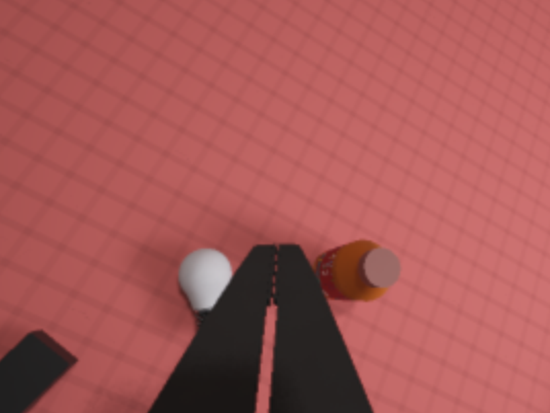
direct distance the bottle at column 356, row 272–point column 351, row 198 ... 131 millimeters
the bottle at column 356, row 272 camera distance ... 280 millimeters
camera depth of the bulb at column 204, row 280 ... 307 millimeters
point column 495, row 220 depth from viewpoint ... 419 millimeters
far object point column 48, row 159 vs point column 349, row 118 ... Point column 349, row 118
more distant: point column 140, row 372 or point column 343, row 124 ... Point column 343, row 124
